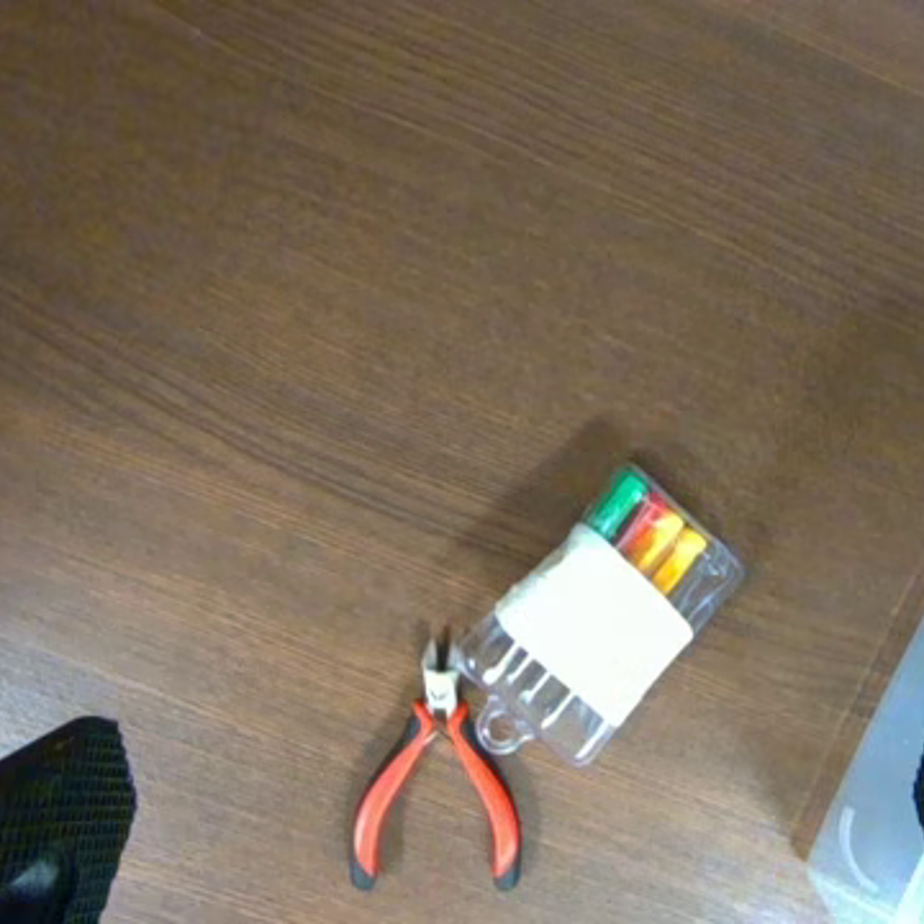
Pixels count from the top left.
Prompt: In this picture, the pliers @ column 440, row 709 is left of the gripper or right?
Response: Left.

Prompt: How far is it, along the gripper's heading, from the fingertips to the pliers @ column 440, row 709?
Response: Around 20 centimeters.

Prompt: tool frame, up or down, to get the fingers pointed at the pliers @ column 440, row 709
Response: Down.

